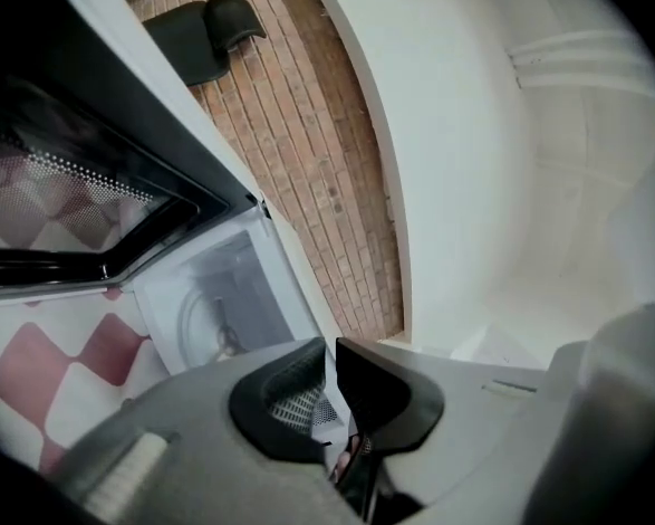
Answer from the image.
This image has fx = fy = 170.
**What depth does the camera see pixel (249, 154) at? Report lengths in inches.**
21.6

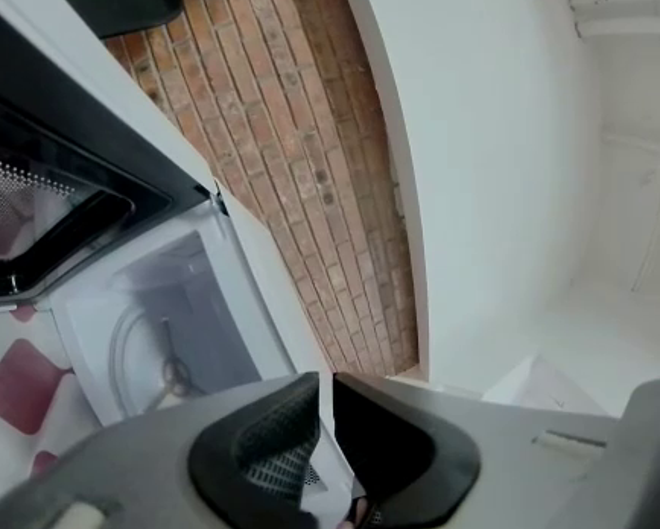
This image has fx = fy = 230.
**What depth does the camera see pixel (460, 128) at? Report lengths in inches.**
24.4

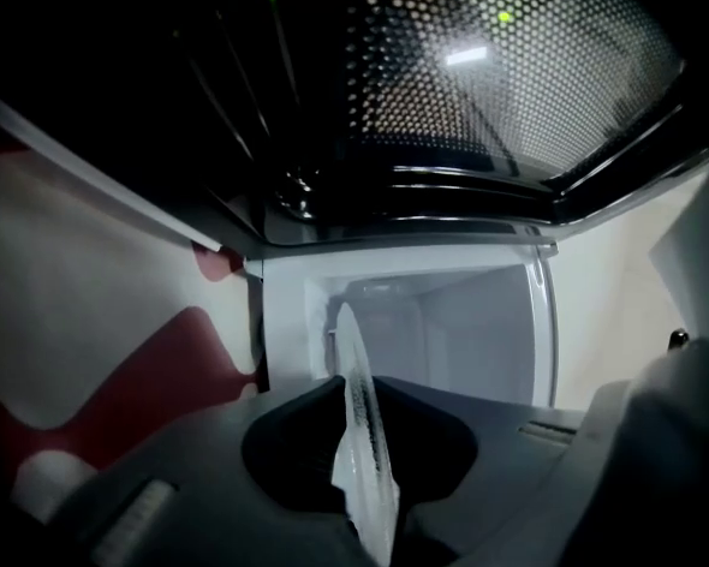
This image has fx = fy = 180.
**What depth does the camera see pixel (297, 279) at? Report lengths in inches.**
4.7

